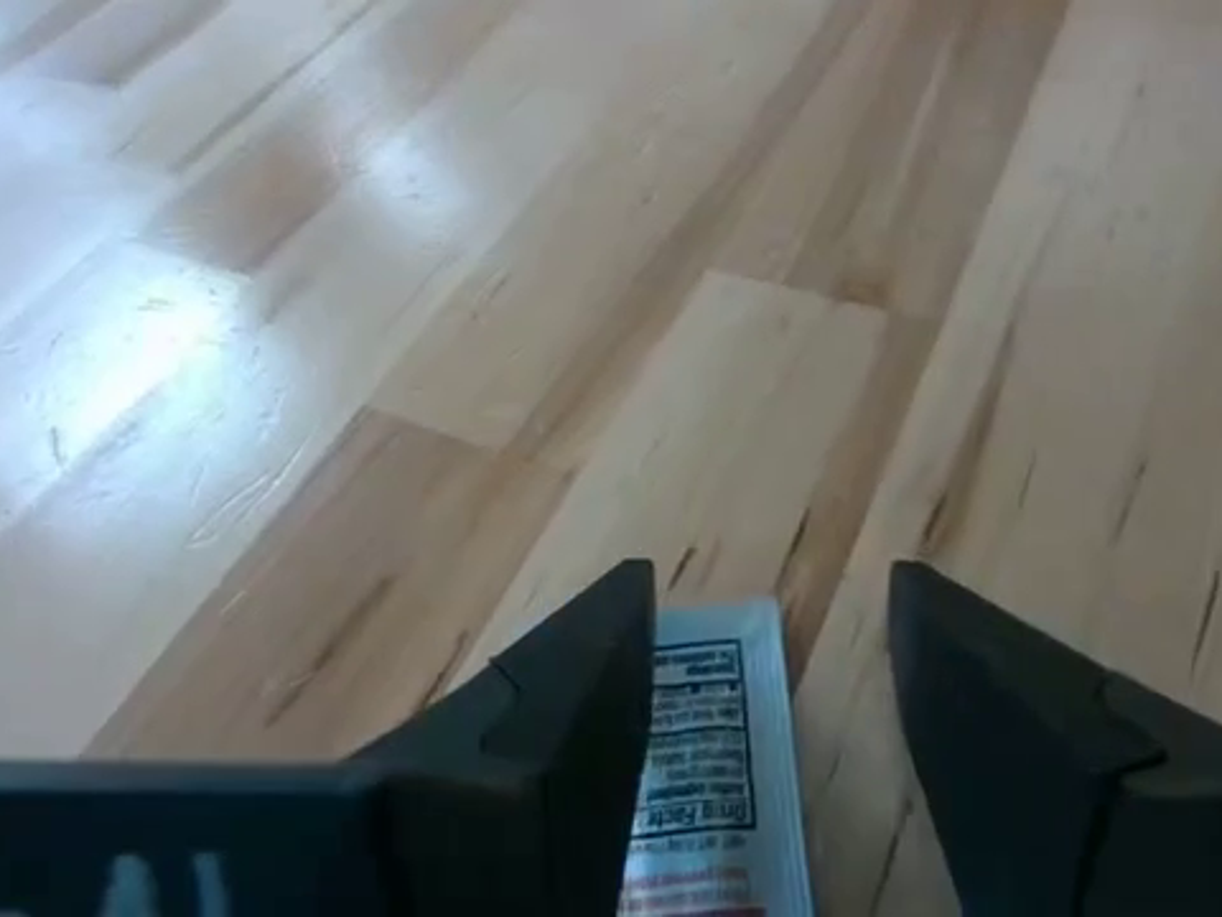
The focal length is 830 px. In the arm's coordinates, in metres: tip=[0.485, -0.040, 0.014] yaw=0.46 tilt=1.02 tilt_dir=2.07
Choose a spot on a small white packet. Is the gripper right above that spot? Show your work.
Small white packet: at (709, 780)
Spot straight below the gripper: (785, 622)
Error right in the image ≈ -0.010 m
Error up in the image ≈ -0.021 m
Image right, in the arm's axes = (cos(yaw), sin(yaw)) = (cos(0.46), sin(0.46)) = (0.896, 0.444)
Image up, in the arm's axes = (-sin(yaw), cos(yaw)) = (-0.444, 0.896)
Move = error right · image right + error up · image up = -0.010 · (0.896, 0.444) + (-0.021) · (-0.444, 0.896) = (0.000, -0.023) m
New position = tip + move = (0.485, -0.040) + (0.000, -0.023) = (0.485, -0.063) m
Length of the move = √(0.000² + (-0.023)²) = 0.023 m
Lined up (within 0.02 m)? 0.023 ≥ 0.02, so no
